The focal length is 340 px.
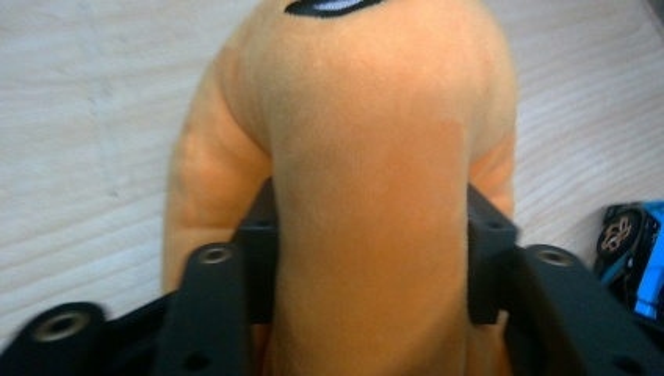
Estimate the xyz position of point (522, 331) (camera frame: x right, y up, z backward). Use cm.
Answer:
(3.8, -2.8, -6.7)

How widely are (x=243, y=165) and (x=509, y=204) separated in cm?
12.0

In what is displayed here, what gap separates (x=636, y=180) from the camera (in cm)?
17.3

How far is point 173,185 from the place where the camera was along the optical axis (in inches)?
5.10

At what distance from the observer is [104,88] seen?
0.630 ft

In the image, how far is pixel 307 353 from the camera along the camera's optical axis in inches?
2.92

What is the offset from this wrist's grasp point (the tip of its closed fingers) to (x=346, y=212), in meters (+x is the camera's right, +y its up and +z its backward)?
(-0.006, 0.002, 0.036)

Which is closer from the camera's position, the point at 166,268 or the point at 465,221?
the point at 465,221

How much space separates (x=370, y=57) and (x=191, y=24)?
0.184 metres

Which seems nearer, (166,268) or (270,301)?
(270,301)

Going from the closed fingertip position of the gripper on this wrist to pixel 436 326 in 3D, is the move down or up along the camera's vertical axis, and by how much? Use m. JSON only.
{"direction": "down", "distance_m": 0.022}

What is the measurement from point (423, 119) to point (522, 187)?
0.114 m

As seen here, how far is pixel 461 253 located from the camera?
0.076 m

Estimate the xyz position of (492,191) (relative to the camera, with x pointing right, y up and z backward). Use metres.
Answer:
(0.067, -0.001, -0.141)

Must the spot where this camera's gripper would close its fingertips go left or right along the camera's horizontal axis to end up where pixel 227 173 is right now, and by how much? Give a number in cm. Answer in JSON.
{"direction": "left", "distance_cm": 4.7}

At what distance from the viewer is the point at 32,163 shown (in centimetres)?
16.8

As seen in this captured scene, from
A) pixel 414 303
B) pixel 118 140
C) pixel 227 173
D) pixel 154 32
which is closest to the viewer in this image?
pixel 414 303

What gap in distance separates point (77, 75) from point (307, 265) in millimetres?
203

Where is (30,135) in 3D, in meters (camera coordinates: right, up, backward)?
(-0.157, 0.028, -0.176)

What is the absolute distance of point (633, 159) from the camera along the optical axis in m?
0.179

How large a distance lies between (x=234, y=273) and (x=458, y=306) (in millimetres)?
48

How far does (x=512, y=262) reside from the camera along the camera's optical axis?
2.86 inches

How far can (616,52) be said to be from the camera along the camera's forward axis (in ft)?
0.710

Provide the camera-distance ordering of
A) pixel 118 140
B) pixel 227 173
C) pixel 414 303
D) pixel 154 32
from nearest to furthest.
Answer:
pixel 414 303, pixel 227 173, pixel 118 140, pixel 154 32

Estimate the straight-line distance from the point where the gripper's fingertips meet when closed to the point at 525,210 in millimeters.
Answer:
97

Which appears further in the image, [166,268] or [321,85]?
[166,268]

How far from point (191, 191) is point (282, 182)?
0.053 m
